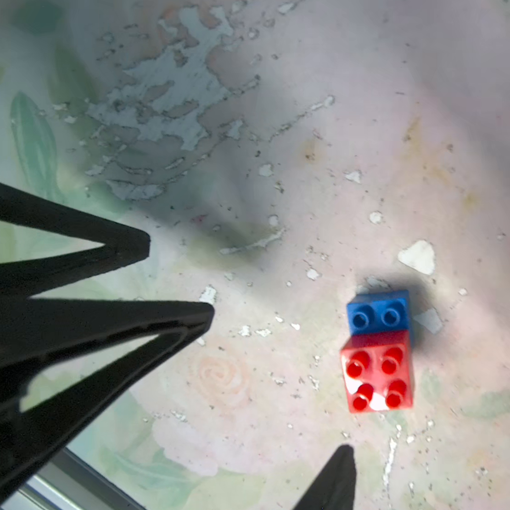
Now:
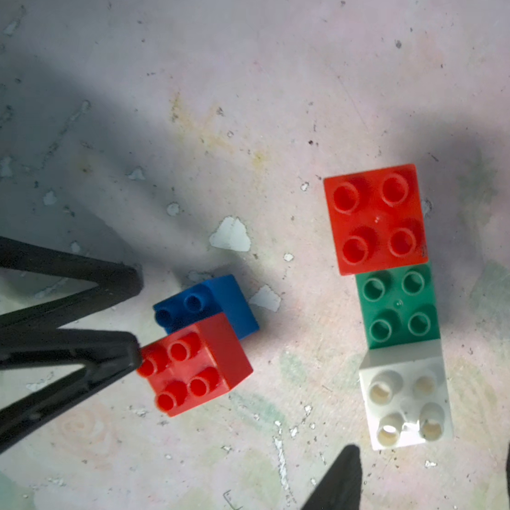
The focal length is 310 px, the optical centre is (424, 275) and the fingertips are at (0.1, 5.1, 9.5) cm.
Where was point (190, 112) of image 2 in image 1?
[423, 139]
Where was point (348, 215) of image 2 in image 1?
out of view
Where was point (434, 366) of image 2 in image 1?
out of view
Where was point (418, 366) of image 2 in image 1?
out of view
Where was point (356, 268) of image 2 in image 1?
out of view
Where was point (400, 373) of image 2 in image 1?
out of view
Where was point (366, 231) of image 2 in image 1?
out of view
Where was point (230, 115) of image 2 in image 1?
[458, 154]
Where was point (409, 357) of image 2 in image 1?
out of view
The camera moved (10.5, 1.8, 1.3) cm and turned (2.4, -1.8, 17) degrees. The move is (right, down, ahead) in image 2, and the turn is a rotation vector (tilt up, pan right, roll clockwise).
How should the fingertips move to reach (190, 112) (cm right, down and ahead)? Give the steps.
Same point in image 1: (423, 139)
Lens distortion: small
Without the rotation = (423, 139) rotated by (-2.4, 1.8, -17) degrees = (395, 159)
Parallax in x = 395 − 190 = 205 px
Pixels from centre = 395 − 424 = -29 px
Depth = (focal length × move right − pixels from centre × move ahead) / parallax = (310 × 10.5 − (-29) × 1.3) / 205 = (3255 − (-37.7)) / 205 = 3292.7 / 205 = 16.1 cm
Right of the camera ≈ -12.2 cm
Down from the camera ≈ -7.9 cm
From the fingertips = (right, down, depth) − fingertips = (-12.2, -7.9, 16.1) − (0.1, 5.1, 9.5) = (-12.3, -13.0, 6.6) cm
Between the fingers? no
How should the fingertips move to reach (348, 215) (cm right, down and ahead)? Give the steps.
Same point in image 1: out of view, so can't triangulate
Estimated depth ≈ 10.6 cm
Right of the camera ≈ -2.6 cm
Down from the camera ≈ -1.9 cm
From the fingertips = (right, down, depth) − fingertips = (-2.6, -1.9, 10.6) − (0.1, 5.1, 9.5) = (-2.7, -7.0, 1.1) cm
Between the fingers? no
